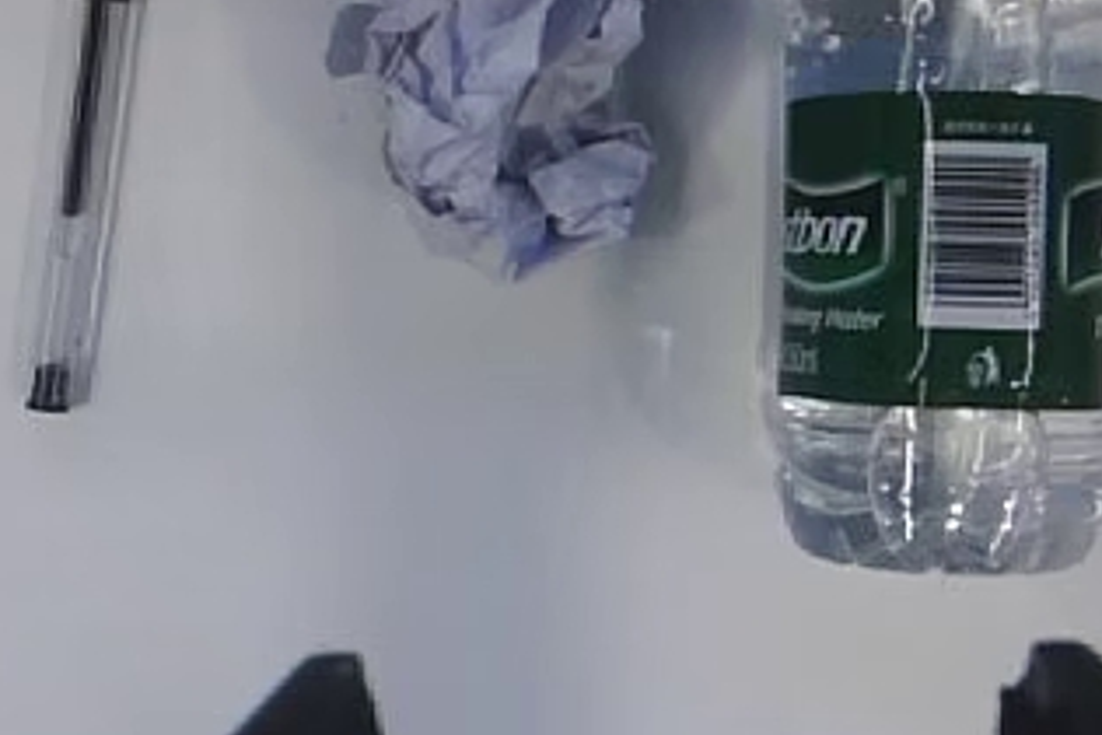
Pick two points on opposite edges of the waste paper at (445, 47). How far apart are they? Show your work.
Physical span: about 5.6 cm
Opposite edges: (332, 34), (623, 69)
Span in the image = sqrt((623 - 332)^2 + (69 - 34)^2) = 293 px
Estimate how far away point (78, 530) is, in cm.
35.4
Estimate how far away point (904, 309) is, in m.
0.29
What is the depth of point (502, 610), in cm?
35.3
